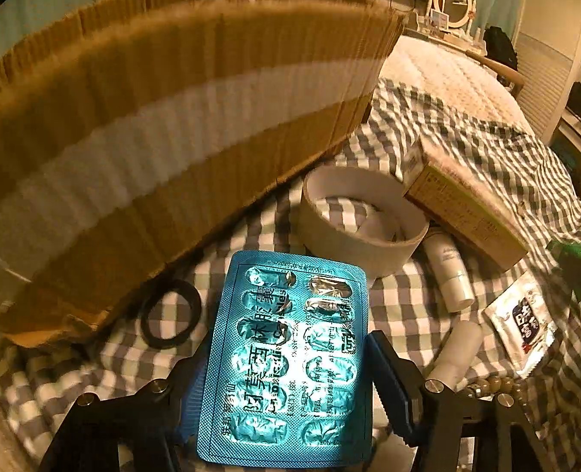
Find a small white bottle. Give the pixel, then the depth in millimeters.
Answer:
(451,273), 142 millimeters

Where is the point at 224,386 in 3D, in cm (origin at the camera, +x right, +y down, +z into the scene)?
(-2.5, 5.5, 8.5)

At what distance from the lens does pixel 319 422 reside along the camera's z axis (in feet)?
0.263

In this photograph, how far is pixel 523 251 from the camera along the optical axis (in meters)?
0.135

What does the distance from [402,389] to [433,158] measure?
0.140m

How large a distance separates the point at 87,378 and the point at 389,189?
0.231 m

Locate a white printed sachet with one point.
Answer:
[522, 320]

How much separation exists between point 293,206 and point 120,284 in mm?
125

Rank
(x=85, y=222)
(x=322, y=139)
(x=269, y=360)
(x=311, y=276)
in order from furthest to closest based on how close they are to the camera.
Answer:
(x=322, y=139) → (x=311, y=276) → (x=269, y=360) → (x=85, y=222)

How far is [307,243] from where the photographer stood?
162 mm

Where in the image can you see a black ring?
(171,313)

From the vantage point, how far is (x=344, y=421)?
0.082 metres

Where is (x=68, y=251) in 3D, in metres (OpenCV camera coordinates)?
(-0.073, 0.003, 0.065)

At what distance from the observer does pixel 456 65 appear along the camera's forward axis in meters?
0.345

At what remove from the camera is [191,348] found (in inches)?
4.99

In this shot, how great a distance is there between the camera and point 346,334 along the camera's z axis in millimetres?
104

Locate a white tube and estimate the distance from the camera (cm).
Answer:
(456, 355), 11.8 cm

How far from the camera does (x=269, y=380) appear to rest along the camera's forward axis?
0.088 m

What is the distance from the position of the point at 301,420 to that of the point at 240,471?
0.045 m

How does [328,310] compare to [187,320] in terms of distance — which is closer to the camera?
[328,310]

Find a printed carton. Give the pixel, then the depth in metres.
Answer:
(464, 203), 0.139 metres

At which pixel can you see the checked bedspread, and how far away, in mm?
(412,298), 149 mm

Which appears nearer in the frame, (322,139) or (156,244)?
(156,244)
